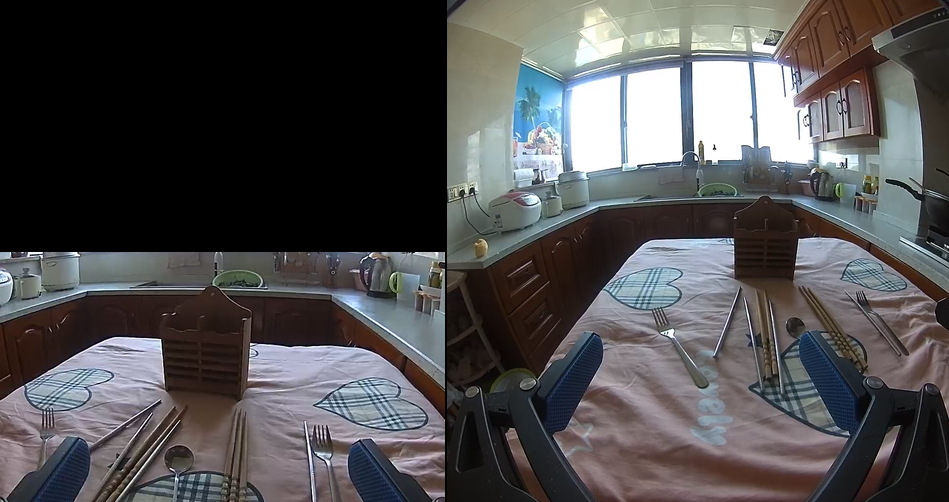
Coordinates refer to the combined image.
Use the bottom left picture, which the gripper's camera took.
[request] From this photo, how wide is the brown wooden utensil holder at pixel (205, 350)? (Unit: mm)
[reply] 145 mm
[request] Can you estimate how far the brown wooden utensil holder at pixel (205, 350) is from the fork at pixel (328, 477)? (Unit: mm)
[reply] 274 mm
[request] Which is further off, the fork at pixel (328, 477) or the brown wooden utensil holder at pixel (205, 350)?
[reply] the brown wooden utensil holder
